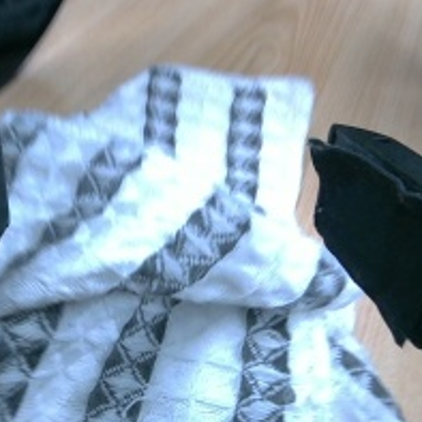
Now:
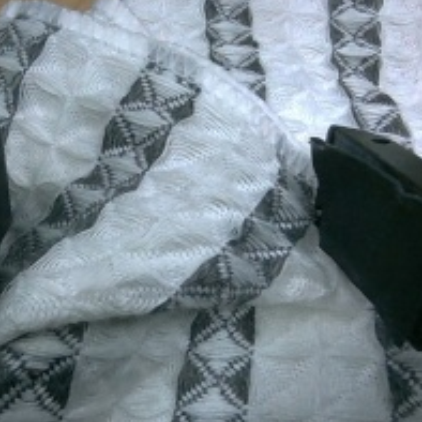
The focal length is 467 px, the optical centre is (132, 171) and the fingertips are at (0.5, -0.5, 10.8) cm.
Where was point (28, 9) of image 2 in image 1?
[22, 115]
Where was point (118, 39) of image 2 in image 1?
[89, 133]
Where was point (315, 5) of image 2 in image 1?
[219, 140]
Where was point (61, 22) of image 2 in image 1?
[47, 123]
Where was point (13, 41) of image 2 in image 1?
[13, 139]
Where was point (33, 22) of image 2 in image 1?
[26, 123]
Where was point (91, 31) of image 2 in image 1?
[69, 129]
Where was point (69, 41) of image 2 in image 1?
[54, 134]
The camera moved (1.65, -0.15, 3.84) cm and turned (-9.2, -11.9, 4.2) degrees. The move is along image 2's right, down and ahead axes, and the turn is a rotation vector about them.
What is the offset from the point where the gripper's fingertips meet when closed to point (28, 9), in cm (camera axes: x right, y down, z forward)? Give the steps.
In image 1: (22, 115)
Lens distortion: small
Without the rotation = (22, 115) rotated by (9.2, 11.9, -4.2) degrees = (113, 44)
Parallax in x = 113 − 28 = 85 px
Pixels from centre = 113 − 132 = -19 px
Depth = (focal length × move right − pixels from centre × move ahead) / parallax = (467 × 1.65 − (-19) × 3.84) / 85 = (770.55 − (-72.96)) / 85 = 843.51 / 85 = 9.9 cm
Right of the camera = (x − centre x) × depth / focal length = (28 − 132) × 9.9 / 467 = -2.2 cm
Down from the camera = (y − centre y) × depth / focal length = (9 − 171) × 9.9 / 467 = -3.4 cm
Offset = (right, down, depth) − fingertips = (-2.2, -3.4, 9.9) − (0.5, -0.5, 10.8) = (-2.7, -2.9, -0.9) cm
Would the fingertips close on that exact spot? no
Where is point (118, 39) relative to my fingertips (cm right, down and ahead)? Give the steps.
In image 1: (89, 133)
Lens distortion: small
Without the rotation = (89, 133) rotated by (9.2, 11.9, -4.2) degrees = (181, 55)
Parallax in x = 181 − 118 = 63 px
Pixels from centre = 181 − 132 = 49 px
Depth = (focal length × move right − pixels from centre × move ahead) / parallax = (467 × 1.65 − 49 × 3.84) / 63 = (770.55 − 188.16) / 63 = 582.39 / 63 = 9.2 cm
Right of the camera = (x − centre x) × depth / focal length = (118 − 132) × 9.2 / 467 = -0.3 cm
Down from the camera = (y − centre y) × depth / focal length = (39 − 171) × 9.2 / 467 = -2.6 cm
Offset = (right, down, depth) − fingertips = (-0.3, -2.6, 9.2) − (0.5, -0.5, 10.8) = (-0.8, -2.1, -1.6) cm
Would the fingertips close on that exact spot? no
